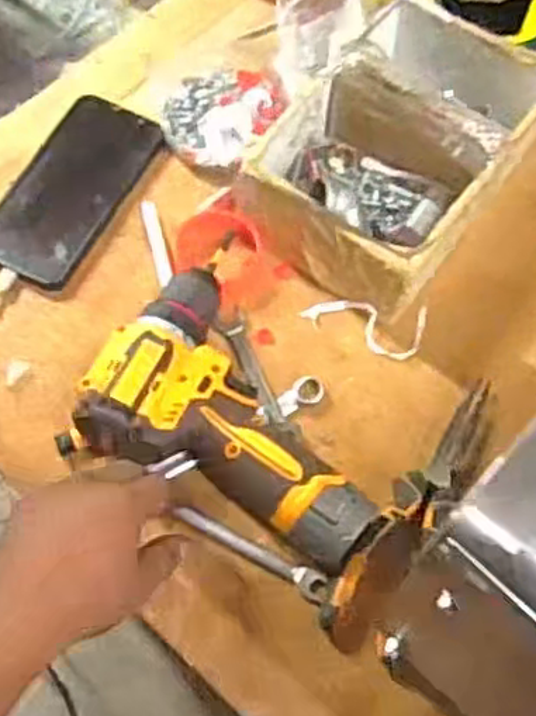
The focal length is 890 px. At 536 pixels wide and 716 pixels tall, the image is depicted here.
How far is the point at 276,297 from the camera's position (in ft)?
2.218

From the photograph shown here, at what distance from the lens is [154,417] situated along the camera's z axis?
566 mm

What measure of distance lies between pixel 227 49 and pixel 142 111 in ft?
0.312

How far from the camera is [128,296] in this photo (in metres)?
0.696

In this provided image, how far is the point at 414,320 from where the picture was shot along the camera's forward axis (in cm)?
65.9

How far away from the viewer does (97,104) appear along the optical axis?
735mm

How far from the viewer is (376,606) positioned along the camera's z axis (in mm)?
561

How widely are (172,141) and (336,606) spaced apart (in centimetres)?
38.5

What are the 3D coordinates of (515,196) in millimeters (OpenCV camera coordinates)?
(201, -131, 729)

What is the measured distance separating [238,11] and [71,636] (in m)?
0.555

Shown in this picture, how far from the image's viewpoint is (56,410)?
0.634 m

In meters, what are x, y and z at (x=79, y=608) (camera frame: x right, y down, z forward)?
(-0.097, 0.129, 0.452)

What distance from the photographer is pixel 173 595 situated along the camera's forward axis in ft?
1.905

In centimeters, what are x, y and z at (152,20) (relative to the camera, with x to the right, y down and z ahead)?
(-10.0, -29.1, 78.4)

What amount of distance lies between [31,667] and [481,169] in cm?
43.4

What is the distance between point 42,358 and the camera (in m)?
0.650
